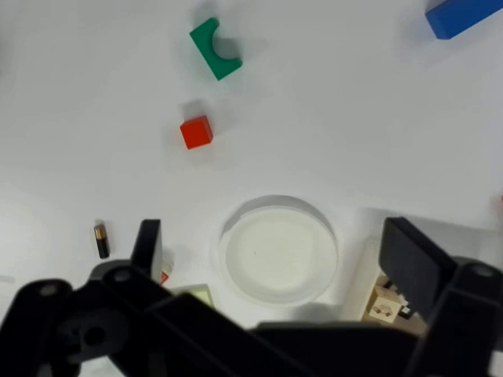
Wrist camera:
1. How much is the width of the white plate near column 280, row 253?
15.0 centimeters
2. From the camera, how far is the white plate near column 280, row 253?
53.9 centimeters
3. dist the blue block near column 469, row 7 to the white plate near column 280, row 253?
33.5 centimeters
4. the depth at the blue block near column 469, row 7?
38.6 centimeters
